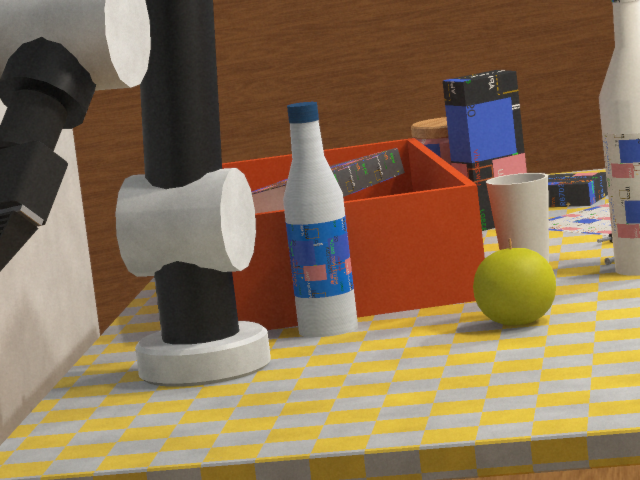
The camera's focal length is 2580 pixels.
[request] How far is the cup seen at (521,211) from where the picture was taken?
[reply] About 2.69m.
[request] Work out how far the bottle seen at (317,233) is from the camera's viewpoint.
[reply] Around 2.56m.
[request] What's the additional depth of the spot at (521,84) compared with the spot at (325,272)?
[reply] 3.11m farther.
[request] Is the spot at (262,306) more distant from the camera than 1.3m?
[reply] Yep.
